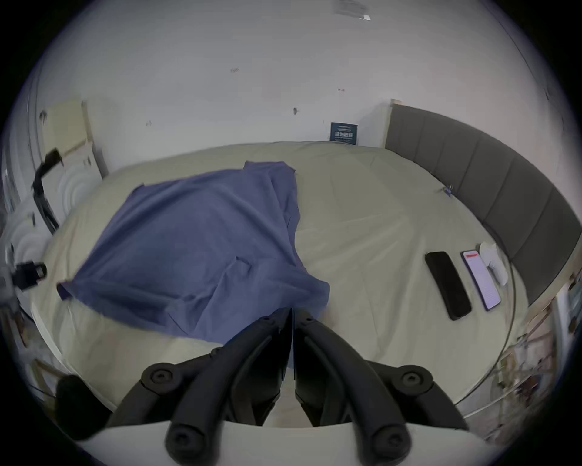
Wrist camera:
**Question:** Estimate the camera's range to point column 275, row 219.
**Answer:** Approx. 32.0 cm.

**Question:** Work out how far point column 265, row 242 is from the camera's viewpoint.
**Answer:** Approx. 29.0 cm.

**Question:** Need depth of point column 215, row 239 from the camera.
**Answer:** Approx. 29.5 cm.

**Question:** Point column 256, row 119 vs point column 266, row 325: how much deeper into the scene is the first?
**Answer:** Approx. 76.8 cm.

**Question:** Give me the depth of point column 413, row 263.
**Answer:** Approx. 27.1 cm.

